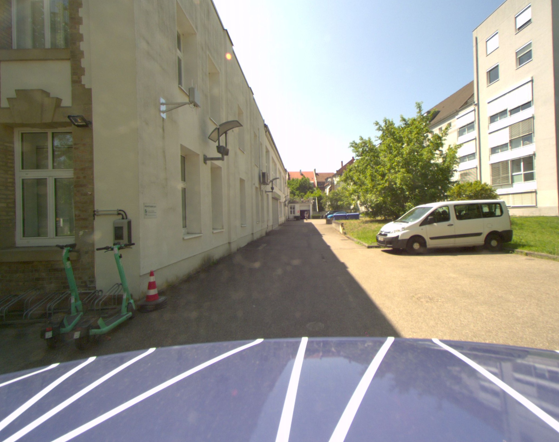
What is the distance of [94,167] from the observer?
187 inches

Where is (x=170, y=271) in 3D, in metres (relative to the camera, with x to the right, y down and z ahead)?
(-2.34, 1.10, 5.91)

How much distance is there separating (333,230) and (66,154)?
19.1 meters

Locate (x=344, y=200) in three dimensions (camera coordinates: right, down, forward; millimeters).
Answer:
(16847, -5399, 63708)

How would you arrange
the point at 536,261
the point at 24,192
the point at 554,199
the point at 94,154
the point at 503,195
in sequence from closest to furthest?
the point at 94,154
the point at 24,192
the point at 536,261
the point at 554,199
the point at 503,195

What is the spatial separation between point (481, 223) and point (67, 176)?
38.2 feet

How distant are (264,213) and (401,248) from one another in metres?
12.0

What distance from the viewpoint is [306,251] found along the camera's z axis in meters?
10.9

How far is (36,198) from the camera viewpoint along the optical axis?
19.0ft

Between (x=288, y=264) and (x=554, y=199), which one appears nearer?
(x=288, y=264)

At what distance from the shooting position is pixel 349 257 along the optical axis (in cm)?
915

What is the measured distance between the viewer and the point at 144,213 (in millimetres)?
5010

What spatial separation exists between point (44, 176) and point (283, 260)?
649cm

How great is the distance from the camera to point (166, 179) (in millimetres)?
5742

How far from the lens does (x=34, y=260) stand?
4.95 metres

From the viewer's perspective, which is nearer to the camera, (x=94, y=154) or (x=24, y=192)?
(x=94, y=154)

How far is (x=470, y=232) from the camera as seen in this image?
8.47 m

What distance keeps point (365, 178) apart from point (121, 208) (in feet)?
59.4

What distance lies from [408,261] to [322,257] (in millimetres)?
2946

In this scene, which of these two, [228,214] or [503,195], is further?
[503,195]

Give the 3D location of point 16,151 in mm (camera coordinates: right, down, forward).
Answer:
(-4885, -1317, 5261)

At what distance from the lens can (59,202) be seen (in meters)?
5.75

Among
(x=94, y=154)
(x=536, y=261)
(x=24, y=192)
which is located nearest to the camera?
(x=94, y=154)
